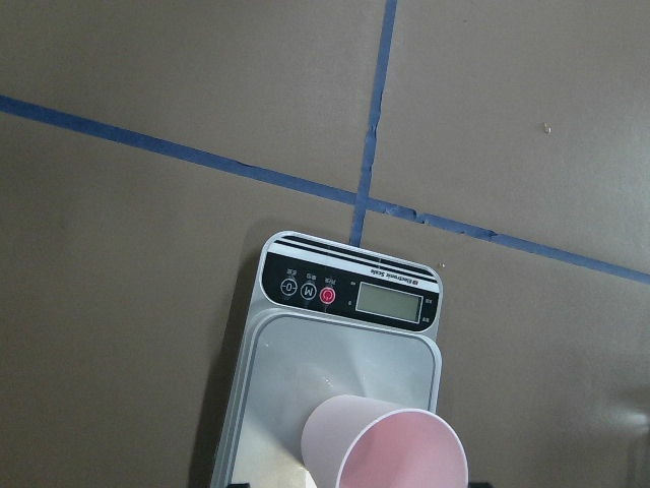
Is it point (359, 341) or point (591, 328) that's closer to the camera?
point (359, 341)
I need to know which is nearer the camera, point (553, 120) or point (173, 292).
point (173, 292)
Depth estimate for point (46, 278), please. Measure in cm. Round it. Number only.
29
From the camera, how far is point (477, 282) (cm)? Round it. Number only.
41
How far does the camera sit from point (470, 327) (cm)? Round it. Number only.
40
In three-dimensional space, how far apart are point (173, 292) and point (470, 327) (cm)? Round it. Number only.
24
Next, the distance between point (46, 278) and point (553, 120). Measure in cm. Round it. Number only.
44
